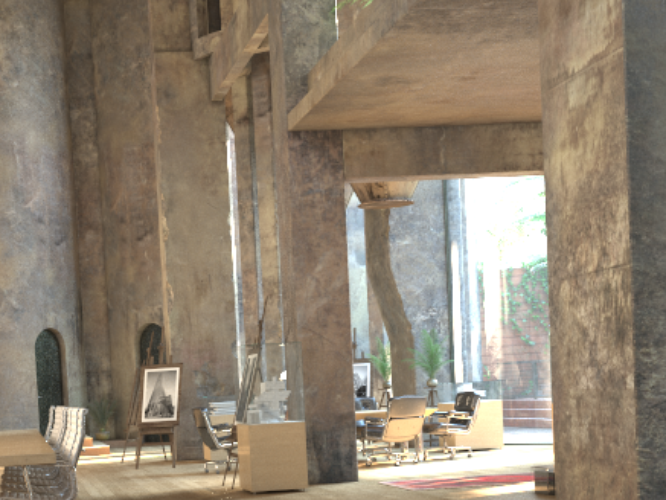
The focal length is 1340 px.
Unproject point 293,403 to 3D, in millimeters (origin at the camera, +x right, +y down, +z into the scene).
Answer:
(-1429, 5620, 49631)

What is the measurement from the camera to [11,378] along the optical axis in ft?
89.1

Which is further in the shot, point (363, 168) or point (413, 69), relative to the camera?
point (363, 168)

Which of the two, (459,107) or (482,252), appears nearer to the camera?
(459,107)

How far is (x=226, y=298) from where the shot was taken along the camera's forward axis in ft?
71.2

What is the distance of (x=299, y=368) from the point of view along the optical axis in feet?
167

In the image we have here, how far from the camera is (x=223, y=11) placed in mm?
21459

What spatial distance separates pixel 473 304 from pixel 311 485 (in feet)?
61.8

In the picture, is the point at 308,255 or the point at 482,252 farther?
the point at 482,252

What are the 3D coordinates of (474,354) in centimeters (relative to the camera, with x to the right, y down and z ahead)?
(340, 254, 3298)

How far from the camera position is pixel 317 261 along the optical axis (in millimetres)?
14943

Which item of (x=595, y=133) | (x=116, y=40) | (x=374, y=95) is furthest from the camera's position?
(x=116, y=40)

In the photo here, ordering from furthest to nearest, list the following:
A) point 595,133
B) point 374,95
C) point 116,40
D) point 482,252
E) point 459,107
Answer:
point 116,40
point 482,252
point 459,107
point 374,95
point 595,133

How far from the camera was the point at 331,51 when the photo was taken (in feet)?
46.1

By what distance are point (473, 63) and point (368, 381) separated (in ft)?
41.4

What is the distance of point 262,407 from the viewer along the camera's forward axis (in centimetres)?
2570

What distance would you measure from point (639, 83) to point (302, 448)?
7112mm

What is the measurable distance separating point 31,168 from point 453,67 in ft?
56.1

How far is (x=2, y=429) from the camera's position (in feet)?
88.3

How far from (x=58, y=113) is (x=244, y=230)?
797 centimetres

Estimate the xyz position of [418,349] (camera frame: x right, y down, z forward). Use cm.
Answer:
(136, 161, 2182)

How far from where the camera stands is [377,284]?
74.8 feet

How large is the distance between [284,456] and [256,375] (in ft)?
125
